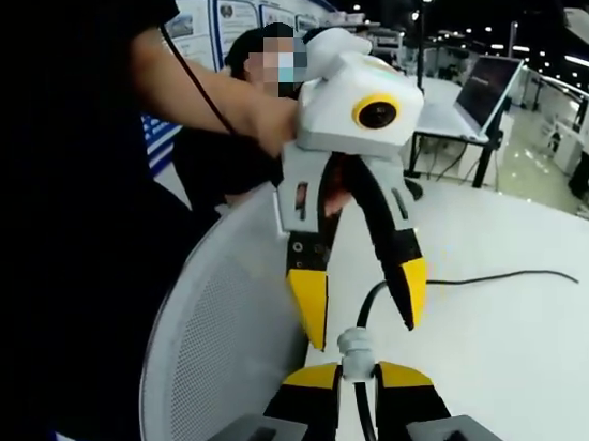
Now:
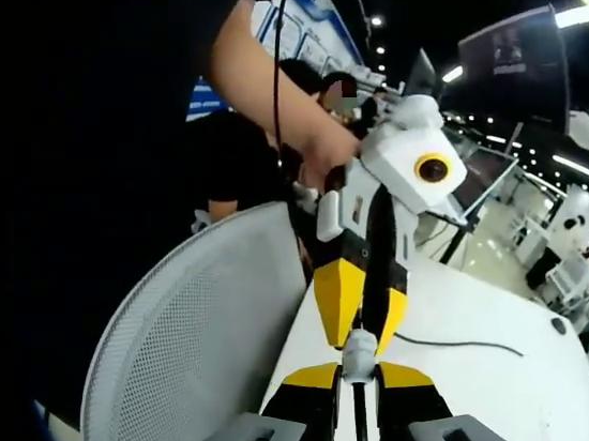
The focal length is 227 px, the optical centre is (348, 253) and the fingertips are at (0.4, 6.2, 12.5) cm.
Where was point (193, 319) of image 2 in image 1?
[218, 321]
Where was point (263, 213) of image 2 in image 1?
[252, 203]
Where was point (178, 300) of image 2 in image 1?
[198, 310]
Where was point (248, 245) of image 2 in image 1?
[249, 238]
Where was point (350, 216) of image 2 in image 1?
[293, 214]
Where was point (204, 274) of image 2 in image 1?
[213, 280]
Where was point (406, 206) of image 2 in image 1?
[380, 157]
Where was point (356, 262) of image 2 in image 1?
[309, 266]
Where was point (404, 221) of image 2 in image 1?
[385, 175]
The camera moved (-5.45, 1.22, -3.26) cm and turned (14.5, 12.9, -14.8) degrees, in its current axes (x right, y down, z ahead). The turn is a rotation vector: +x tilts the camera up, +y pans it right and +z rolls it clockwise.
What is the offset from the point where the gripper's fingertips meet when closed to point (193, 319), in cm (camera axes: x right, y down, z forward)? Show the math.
Match in image 1: (218, 321)
Lens distortion: noticeable, but triangulation still works here
Without the rotation = (218, 321) rotated by (-14.5, -12.9, 14.8) degrees = (90, 355)
Parallax in x = 90 − 193 = -103 px
Pixels from centre = 90 − 348 = -258 px
Depth = (focal length × move right − pixels from centre × move ahead) ÷ parallax = (227 × (-5.45) − (-258) × (-3.26)) ÷ (-103) = (-1237.15 − 841.08) ÷ (-103) = -2078.23 ÷ (-103) = 20.2 cm
Right of the camera ≈ -17.4 cm
Down from the camera ≈ 7.4 cm
Offset = (right, down, depth) − fingertips = (-17.4, 7.4, 20.2) − (0.4, 6.2, 12.5) = (-17.8, 1.2, 7.7) cm
Would closing now pinch that exact spot? no
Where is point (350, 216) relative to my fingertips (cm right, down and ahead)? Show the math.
Match in image 1: (293, 214)
Lens distortion: small
Without the rotation = (293, 214) rotated by (-14.5, -12.9, 14.8) degrees = (242, 250)
Parallax in x = 242 − 350 = -108 px
Pixels from centre = 242 − 348 = -106 px
Depth = (focal length × move right − pixels from centre × move ahead) ÷ parallax = (227 × (-5.45) − (-106) × (-3.26)) ÷ (-108) = (-1237.15 − 345.56) ÷ (-108) = -1582.71 ÷ (-108) = 14.7 cm
Right of the camera = (x − centre x) × depth ÷ focal length = (350 − 348) × 14.7 ÷ 227 = 0.1 cm
Down from the camera = (y − centre y) × depth ÷ focal length = (216 − 253) × 14.7 ÷ 227 = -2.4 cm
Offset = (right, down, depth) − fingertips = (0.1, -2.4, 14.7) − (0.4, 6.2, 12.5) = (-0.3, -8.6, 2.2) cm
Would closing now pinch that exact spot? no
